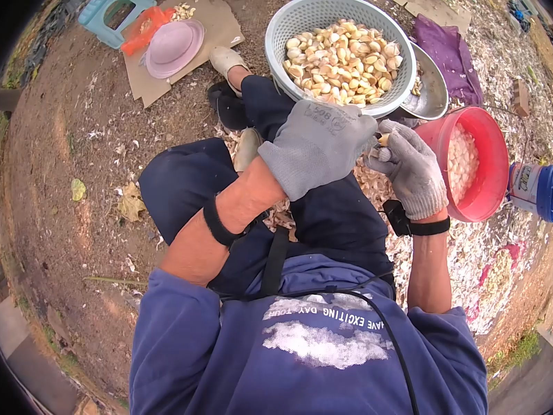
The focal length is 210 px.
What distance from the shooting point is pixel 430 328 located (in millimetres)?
217

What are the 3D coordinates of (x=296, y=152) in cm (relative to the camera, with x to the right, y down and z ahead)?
(1.9, -5.5, 20.8)

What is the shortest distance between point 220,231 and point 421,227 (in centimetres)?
28.8

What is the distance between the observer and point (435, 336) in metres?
0.20

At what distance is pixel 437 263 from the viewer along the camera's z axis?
0.868 ft

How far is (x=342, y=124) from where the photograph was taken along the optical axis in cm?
18.9

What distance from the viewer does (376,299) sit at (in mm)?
270

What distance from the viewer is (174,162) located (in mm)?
288

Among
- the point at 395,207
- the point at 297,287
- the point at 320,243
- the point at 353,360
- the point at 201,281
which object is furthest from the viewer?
the point at 320,243

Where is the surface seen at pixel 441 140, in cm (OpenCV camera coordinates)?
(37.7, -16.0, 36.6)

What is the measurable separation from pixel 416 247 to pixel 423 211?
2.75 inches

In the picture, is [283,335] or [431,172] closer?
[283,335]

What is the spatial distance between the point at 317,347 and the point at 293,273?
0.569 feet

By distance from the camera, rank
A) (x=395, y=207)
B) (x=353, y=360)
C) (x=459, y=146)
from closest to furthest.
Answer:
(x=353, y=360), (x=395, y=207), (x=459, y=146)

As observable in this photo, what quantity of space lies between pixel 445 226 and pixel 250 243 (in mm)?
341

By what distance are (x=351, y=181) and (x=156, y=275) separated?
371mm

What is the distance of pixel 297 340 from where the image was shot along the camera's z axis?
0.20m

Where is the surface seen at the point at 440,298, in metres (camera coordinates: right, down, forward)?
(0.283, 0.160, 0.264)

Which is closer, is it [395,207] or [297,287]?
[395,207]

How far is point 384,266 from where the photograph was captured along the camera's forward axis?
39.8cm

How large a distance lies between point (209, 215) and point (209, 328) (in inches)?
5.48

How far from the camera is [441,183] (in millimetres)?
234

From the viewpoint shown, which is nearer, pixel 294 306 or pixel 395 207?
pixel 294 306
